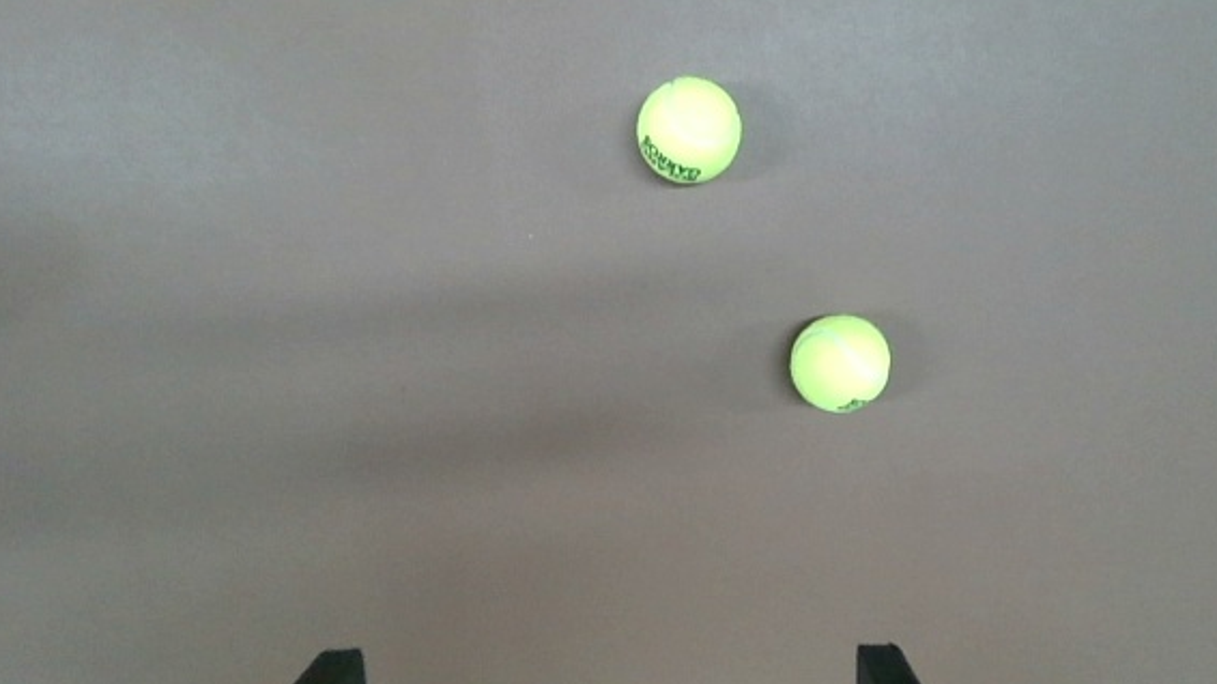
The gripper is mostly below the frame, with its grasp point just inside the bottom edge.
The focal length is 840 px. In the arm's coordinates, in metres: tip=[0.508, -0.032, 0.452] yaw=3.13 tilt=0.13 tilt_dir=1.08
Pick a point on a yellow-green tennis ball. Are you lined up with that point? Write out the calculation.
Yellow-green tennis ball: pixel (689, 119)
Going straight down, the gripper lands at: (683, 296)
Error right in the picture ≈ 0.006 m
Error up in the picture ≈ 0.121 m
Picture right, in the arm's axes = (cos(yaw), sin(yaw)) = (cos(3.13), sin(3.13)) = (-1.000, 0.012)
Picture up, in the arm's axes = (-sin(yaw), cos(yaw)) = (-0.012, -1.000)
Move = error right · picture right + error up · picture up = 0.006 · (-1.000, 0.012) + 0.121 · (-0.012, -1.000) = (-0.007, -0.121) m
Goal = tip + move = (0.508, -0.032) + (-0.007, -0.121) = (0.501, -0.153) m
Distance to move = √((-0.007)² + (-0.121)²) = 0.121 m
Lined up (within 0.02 m)? 0.121 ≥ 0.02, so no
